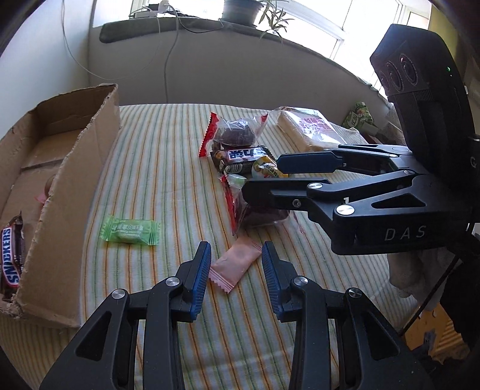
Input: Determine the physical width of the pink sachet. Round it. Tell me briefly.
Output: Looks like 2 cm.
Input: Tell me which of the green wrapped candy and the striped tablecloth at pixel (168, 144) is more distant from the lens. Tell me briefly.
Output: That would be the striped tablecloth.
